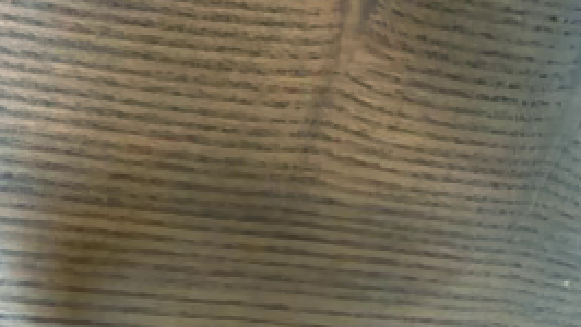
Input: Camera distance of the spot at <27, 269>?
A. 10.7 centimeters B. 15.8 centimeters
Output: A. 10.7 centimeters
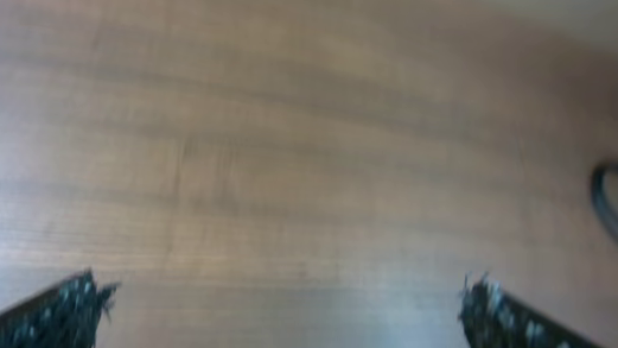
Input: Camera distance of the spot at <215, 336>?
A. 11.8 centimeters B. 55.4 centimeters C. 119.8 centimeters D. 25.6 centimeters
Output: D. 25.6 centimeters
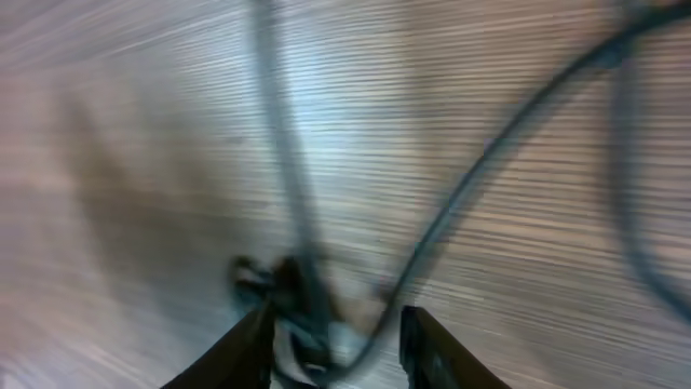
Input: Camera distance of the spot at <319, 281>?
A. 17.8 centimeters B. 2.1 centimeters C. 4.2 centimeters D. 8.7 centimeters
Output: A. 17.8 centimeters
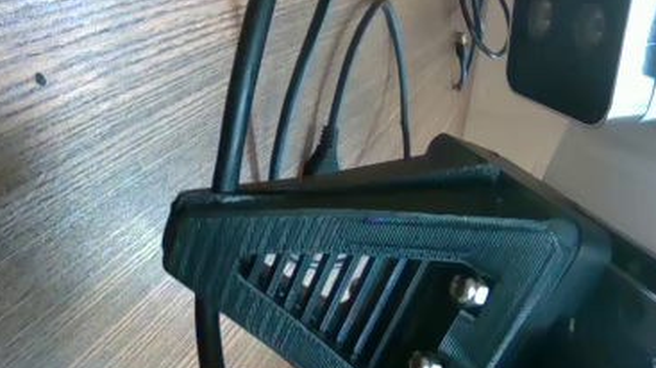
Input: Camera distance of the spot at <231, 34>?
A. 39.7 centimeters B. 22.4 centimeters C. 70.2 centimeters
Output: B. 22.4 centimeters
